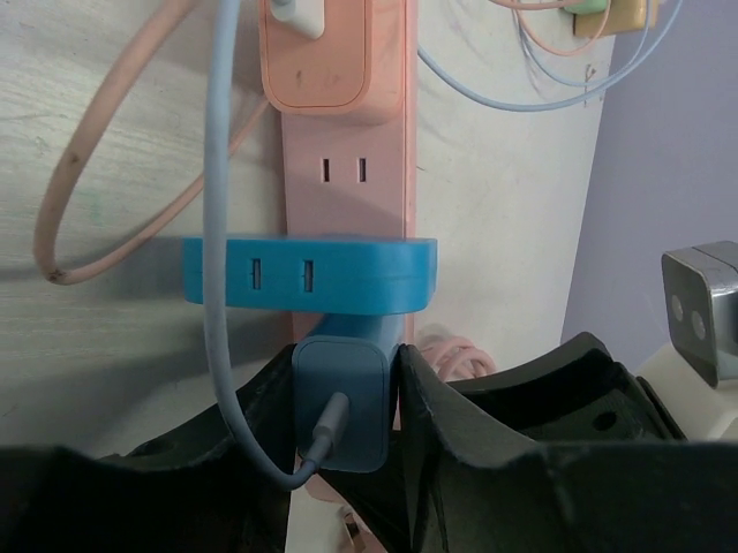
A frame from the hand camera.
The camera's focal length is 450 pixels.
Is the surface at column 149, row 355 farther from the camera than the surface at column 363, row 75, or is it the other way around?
surface at column 149, row 355
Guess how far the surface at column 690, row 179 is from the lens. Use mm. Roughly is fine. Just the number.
550
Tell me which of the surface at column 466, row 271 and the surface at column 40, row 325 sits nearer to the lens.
surface at column 40, row 325
